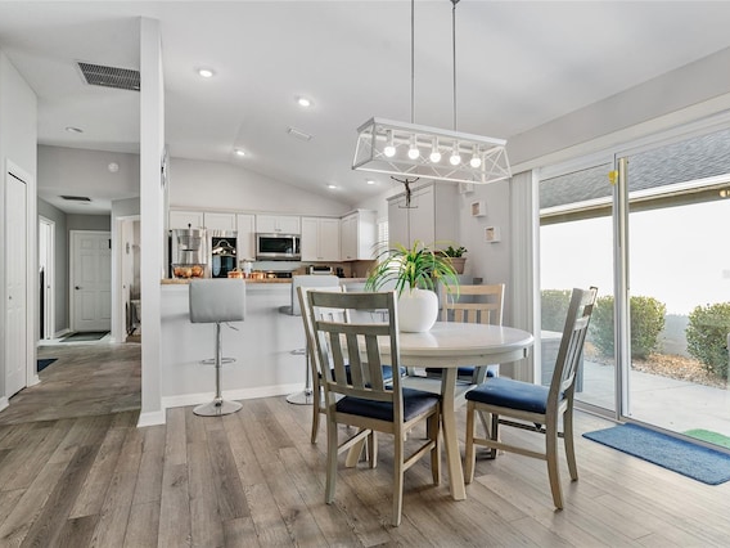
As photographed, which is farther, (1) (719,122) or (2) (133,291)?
(2) (133,291)

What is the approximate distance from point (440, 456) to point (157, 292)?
2266 millimetres

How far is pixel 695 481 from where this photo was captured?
2.26 metres

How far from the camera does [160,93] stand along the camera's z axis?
3370mm

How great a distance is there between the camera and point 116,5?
3070 mm

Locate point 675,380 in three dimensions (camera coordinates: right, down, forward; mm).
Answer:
(2109, 721, 3021)

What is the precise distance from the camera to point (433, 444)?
2.20 m

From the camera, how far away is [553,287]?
397cm

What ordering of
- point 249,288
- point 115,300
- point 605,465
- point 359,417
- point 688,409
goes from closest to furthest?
point 359,417 < point 605,465 < point 688,409 < point 249,288 < point 115,300

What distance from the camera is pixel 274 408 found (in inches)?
139

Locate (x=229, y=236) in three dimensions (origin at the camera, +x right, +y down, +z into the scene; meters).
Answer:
(-2.13, -0.60, 6.85)

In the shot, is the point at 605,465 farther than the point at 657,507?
Yes

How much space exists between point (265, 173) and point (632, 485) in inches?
252

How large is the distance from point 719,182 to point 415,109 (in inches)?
94.3

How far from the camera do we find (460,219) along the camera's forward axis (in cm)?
485

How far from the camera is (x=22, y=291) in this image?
13.6ft

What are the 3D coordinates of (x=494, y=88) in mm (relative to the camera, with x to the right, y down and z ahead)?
(1029, -1481, 3517)

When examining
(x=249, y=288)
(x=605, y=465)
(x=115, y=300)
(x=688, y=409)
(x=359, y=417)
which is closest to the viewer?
(x=359, y=417)

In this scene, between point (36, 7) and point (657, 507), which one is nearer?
point (657, 507)

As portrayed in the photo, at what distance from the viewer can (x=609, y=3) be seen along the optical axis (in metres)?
2.49

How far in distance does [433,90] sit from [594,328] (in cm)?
237

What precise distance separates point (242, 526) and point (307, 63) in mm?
3426

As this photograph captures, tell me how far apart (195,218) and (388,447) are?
5235 mm
